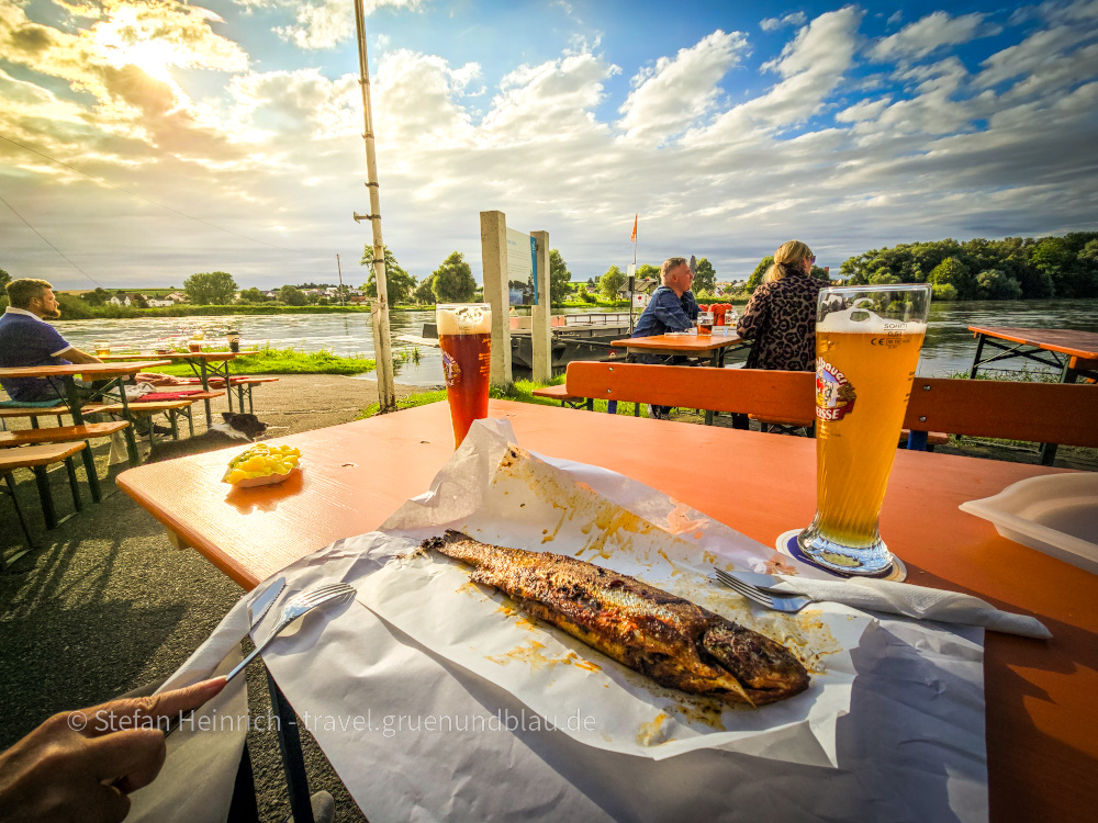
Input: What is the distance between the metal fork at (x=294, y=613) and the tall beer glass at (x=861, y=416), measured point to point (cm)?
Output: 44.2 centimetres
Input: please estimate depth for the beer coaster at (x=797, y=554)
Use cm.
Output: 44.7 centimetres
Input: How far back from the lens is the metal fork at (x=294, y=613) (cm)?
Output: 36.6 centimetres
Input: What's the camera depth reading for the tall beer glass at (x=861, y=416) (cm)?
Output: 43.6 centimetres
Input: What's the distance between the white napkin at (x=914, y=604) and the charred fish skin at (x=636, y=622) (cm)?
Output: 17.0 centimetres
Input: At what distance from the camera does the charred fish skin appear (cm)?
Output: 34.3 centimetres
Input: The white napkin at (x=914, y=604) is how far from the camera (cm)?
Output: 33.8 centimetres
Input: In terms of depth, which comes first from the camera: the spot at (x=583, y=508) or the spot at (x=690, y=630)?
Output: The spot at (x=690, y=630)
